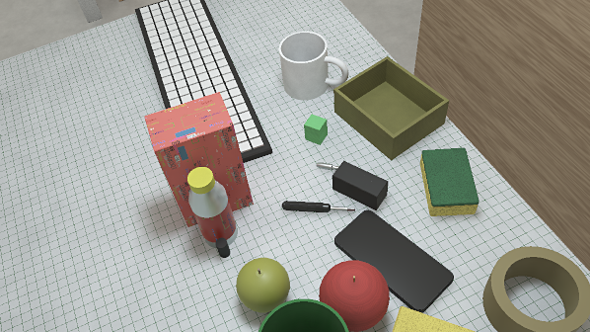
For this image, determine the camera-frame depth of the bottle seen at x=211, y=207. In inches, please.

About 25.4 in

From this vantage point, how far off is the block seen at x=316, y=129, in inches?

About 30.9 in

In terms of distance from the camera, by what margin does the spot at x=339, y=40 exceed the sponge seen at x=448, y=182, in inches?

About 9.3 in

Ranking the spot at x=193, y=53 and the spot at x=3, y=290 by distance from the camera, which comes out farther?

The spot at x=193, y=53

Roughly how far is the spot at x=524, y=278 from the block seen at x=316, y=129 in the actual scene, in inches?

About 13.0 in

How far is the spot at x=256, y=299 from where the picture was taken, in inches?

About 24.3 in

